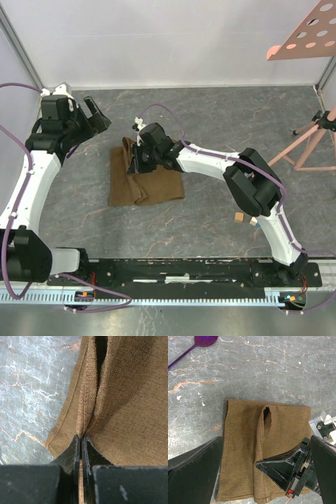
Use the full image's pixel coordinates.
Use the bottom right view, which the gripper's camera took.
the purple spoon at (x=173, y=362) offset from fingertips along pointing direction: 20 cm.
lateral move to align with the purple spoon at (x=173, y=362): Left 18 cm.
